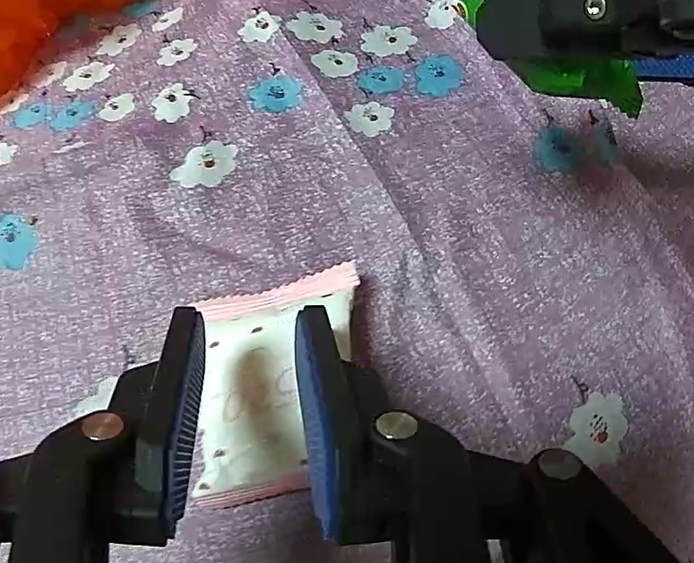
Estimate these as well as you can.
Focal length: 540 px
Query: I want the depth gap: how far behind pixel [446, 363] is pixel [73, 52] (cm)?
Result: 7.7
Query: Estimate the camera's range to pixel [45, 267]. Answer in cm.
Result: 17.6
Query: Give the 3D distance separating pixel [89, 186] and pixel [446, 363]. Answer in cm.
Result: 14.8
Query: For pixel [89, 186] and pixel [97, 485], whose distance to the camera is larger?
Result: pixel [89, 186]
